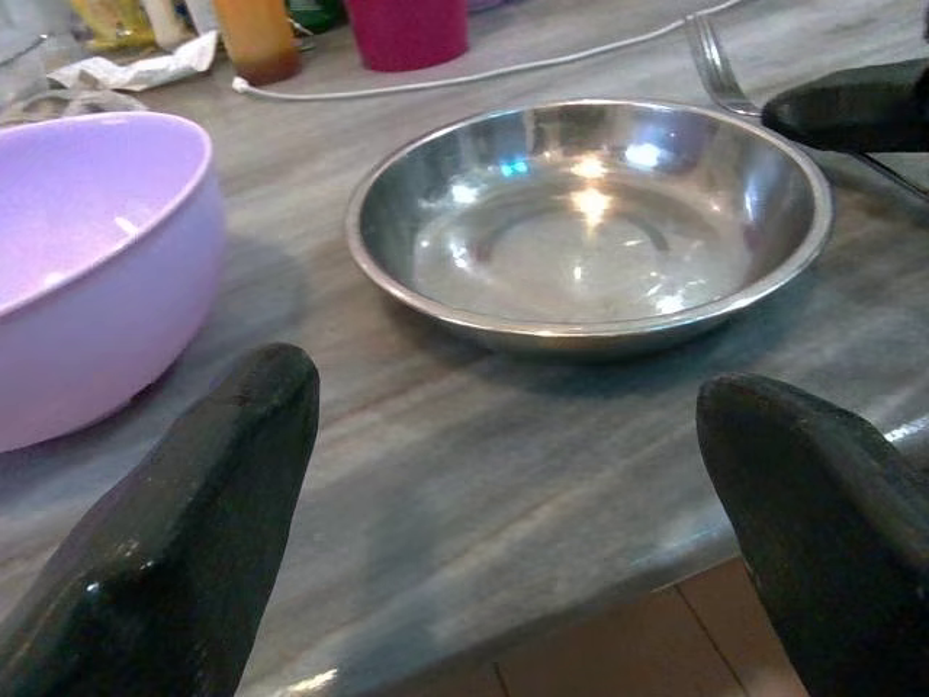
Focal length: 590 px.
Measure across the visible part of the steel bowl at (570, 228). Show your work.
Physical size ≈ 14.4 cm
Endpoints: (347, 228), (829, 228)
Apparent size = 829 − 347 = 482 px
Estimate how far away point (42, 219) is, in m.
0.216
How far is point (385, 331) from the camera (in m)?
0.197
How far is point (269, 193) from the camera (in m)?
0.292
